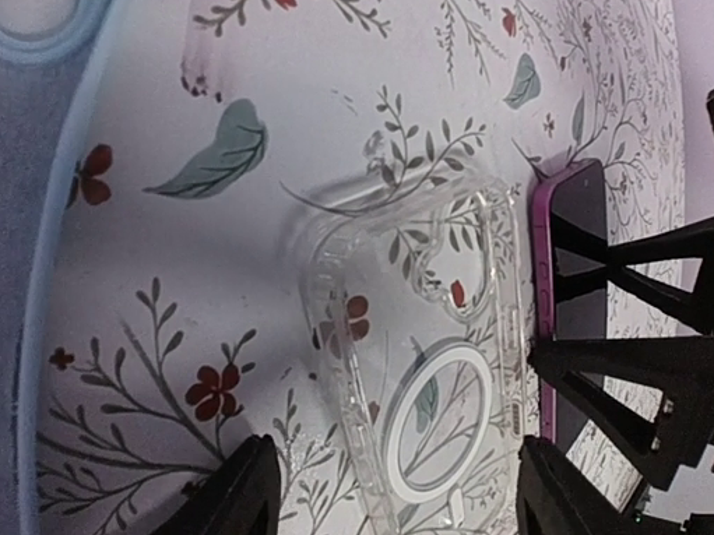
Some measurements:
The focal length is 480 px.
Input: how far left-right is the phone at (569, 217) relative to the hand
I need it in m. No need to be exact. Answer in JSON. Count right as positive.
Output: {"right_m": 0.07}
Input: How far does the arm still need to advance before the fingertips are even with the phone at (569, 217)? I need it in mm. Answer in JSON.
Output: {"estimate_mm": 114}
